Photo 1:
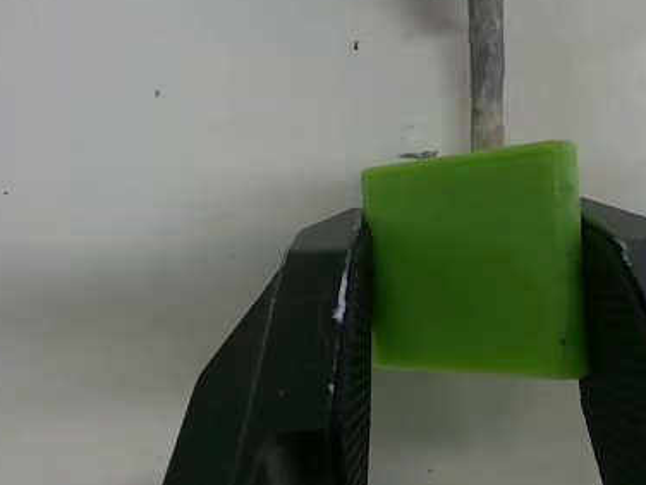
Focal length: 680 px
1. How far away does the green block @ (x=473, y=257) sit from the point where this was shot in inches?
About 3.4 in.
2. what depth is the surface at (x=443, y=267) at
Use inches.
About 3.4 in.
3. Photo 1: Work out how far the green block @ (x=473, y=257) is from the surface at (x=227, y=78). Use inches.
About 2.0 in.
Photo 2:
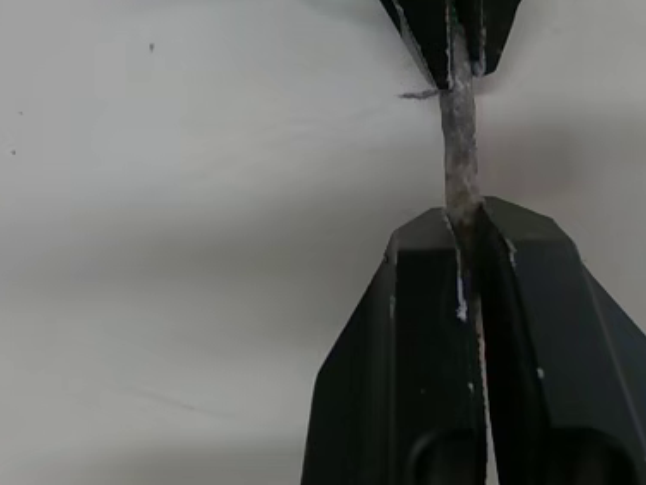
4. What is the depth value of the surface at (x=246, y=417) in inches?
About 4.2 in.
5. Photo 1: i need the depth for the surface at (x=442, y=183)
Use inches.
About 3.4 in.
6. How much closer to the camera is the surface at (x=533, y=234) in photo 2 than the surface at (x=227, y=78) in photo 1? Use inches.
1.2 in.
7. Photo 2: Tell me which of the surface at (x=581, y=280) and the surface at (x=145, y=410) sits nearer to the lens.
The surface at (x=581, y=280).
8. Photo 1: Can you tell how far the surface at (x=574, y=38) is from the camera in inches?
About 4.2 in.
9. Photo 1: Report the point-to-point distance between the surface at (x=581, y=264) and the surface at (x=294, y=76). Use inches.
About 2.2 in.
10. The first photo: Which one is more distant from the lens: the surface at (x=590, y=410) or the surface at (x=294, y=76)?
The surface at (x=294, y=76).
